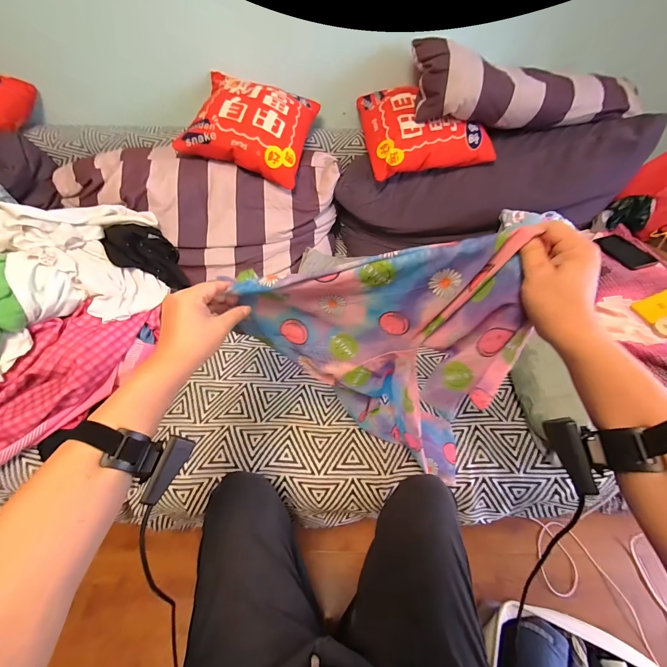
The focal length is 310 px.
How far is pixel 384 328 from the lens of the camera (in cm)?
47.0

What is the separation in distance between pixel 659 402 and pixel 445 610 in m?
0.408

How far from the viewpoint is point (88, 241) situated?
808 millimetres

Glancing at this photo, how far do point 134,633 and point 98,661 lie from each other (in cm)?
7.8

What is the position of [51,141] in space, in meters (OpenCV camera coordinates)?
(-0.940, -0.638, 1.026)

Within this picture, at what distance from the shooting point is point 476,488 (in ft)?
2.181

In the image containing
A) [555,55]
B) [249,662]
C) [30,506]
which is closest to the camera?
[30,506]

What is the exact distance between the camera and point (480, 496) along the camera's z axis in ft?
2.201

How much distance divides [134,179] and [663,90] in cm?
185.1

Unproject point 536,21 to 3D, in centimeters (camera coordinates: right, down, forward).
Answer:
(88.5, -135.9, 134.2)

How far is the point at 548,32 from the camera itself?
1.333 metres

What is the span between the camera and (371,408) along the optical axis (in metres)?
0.672

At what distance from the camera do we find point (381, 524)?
1.925 feet

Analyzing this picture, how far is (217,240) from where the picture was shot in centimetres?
95.6

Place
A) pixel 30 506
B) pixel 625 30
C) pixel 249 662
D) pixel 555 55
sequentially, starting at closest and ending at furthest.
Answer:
1. pixel 30 506
2. pixel 249 662
3. pixel 625 30
4. pixel 555 55

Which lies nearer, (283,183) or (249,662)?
(249,662)

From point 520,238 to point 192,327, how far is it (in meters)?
0.391

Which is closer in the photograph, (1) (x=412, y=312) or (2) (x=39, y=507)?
(2) (x=39, y=507)

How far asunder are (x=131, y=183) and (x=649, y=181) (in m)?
1.542

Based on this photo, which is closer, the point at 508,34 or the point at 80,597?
the point at 80,597

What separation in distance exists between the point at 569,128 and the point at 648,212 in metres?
0.347

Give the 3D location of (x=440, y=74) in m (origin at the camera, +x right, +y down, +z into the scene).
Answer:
(0.281, -0.678, 0.807)

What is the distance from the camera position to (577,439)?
30.2 centimetres
